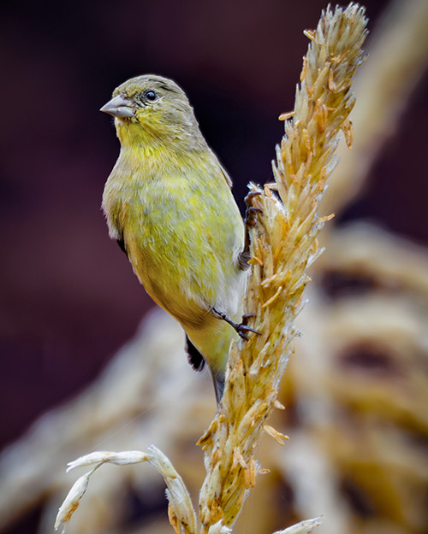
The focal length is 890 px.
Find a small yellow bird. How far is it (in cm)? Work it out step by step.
Pixel: (178, 218)
Endpoints: (137, 77), (219, 400)
Size in the image = sqrt((219 - 137)**2 + (400 - 77)**2) = 333 px
Actual size ~ 9.7 cm
Distance from the camera = focal length * actual size / size in the image = 890 * 9.7 / 333 = 25.9 cm
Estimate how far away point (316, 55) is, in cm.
19.6
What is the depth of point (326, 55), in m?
0.19
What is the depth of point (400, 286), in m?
0.35
